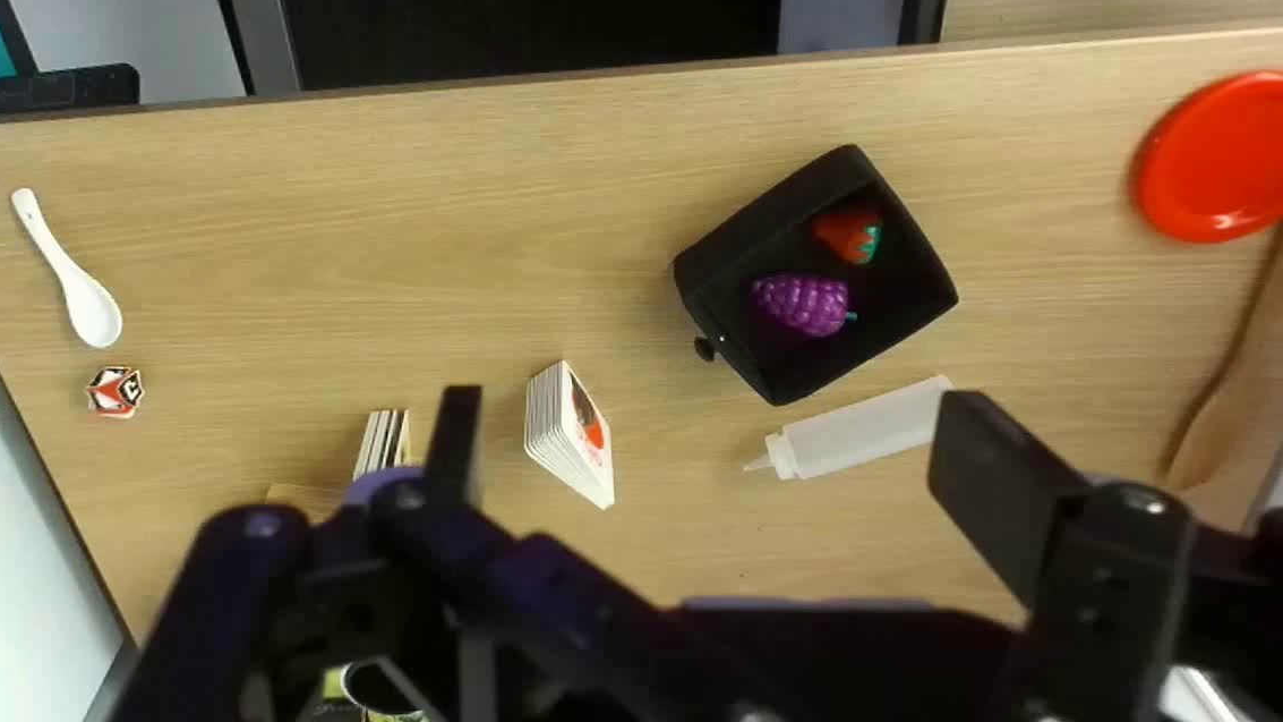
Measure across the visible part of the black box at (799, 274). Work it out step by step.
Real span ≈ 15.8 cm
Edges: (751, 203), (859, 364)
Apparent span = √((859 − 751)² + (364 − 203)²) = 194 px
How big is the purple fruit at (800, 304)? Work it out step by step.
Real span ≈ 7.2 cm
Edges: (755, 299), (846, 310)
Apparent span = √((846 − 755)² + (310 − 299)²) = 92 px
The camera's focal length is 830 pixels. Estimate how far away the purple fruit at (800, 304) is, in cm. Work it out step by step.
Depth = focal length × real span ÷ apparent span = 830 × 7.2 ÷ 92 = 65.0 cm
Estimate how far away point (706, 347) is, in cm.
72.2
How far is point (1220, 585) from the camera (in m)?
0.11
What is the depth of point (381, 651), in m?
0.12
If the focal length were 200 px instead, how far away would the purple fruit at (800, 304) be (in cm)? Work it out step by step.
Depth = focal length × real span ÷ apparent span = 200 × 7.2 ÷ 92 = 15.7 cm
